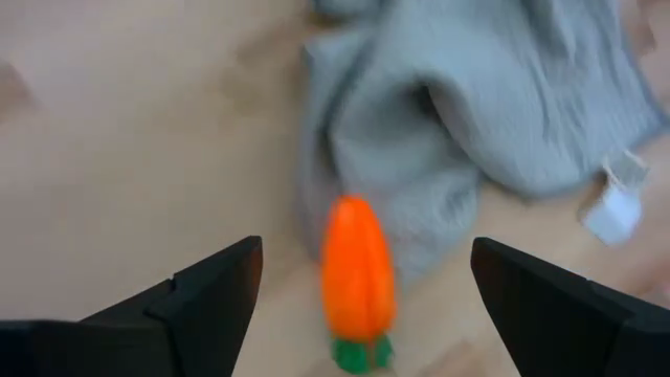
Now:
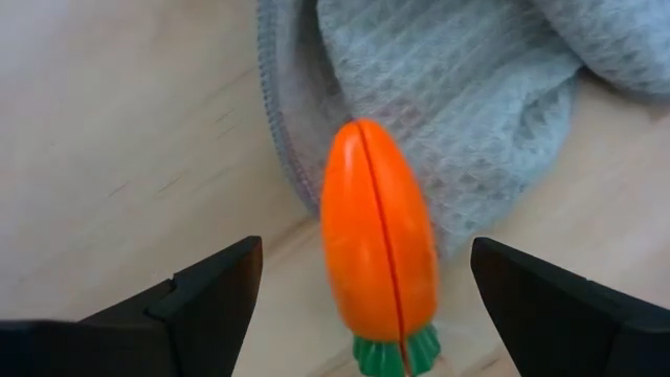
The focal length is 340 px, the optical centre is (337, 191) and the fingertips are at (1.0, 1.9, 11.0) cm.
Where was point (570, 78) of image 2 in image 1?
[475, 179]
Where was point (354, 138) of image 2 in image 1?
[348, 207]
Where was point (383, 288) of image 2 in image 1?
[362, 303]
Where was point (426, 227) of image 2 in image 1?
[390, 267]
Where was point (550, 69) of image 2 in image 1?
[463, 174]
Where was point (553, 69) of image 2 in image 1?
[465, 174]
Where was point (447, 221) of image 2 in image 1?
[402, 265]
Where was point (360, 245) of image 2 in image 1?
[348, 275]
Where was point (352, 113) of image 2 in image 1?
[346, 193]
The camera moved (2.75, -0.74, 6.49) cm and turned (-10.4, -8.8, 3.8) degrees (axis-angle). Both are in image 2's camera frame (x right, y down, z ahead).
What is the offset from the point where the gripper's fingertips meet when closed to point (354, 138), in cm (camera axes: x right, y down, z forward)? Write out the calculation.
Match in image 1: (348, 207)
Lens distortion: small
Corrected for the turn = (348, 207) rotated by (10.4, 8.8, -3.8) degrees = (400, 142)
Disparity in x = 400 - 354 = 46 px
Pixels from centre = 400 - 337 = 63 px
Depth = (focal length × move right - pixels from centre × move ahead) / disparity = (340 × 2.75 - 63 × 6.49) / 46 = (935 - 408.87) / 46 = 526.13 / 46 = 11.4 cm
Right of the camera = (x - centre x) × depth / focal length = (354 - 337) × 11.4 / 340 = 0.6 cm
Down from the camera = (y - centre y) × depth / focal length = (138 - 191) × 11.4 / 340 = -1.8 cm
Offset = (right, down, depth) - fingertips = (0.6, -1.8, 11.4) - (1.0, 1.9, 11.0) = (-0.4, -3.7, 0.4) cm
Would closing now pinch that exact spot? no
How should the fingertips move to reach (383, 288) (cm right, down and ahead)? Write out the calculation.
Match in image 1: (362, 303)
Lens distortion: small
Corrected for the turn = (362, 303) rotated by (10.4, 8.8, -3.8) degrees = (419, 236)
Disparity in y = 236 - 288 = -52 px
Pixels from centre = 236 - 191 = 45 px
Depth = (focal length × move down - pixels from centre × move ahead) / disparity = (340 × (-0.74) - 45 × 6.49) / (-52) = (-251.6 - 292.05) / (-52) = -543.65 / (-52) = 10.5 cm
Right of the camera = (x - centre x) × depth / focal length = (383 - 337) × 10.5 / 340 = 1.4 cm
Down from the camera = (y - centre y) × depth / focal length = (288 - 191) × 10.5 / 340 = 3.0 cm
Offset = (right, down, depth) - fingertips = (1.4, 3.0, 10.5) - (1.0, 1.9, 11.0) = (0.4, 1.1, -0.5) cm
Would closing now pinch that exact spot? yes
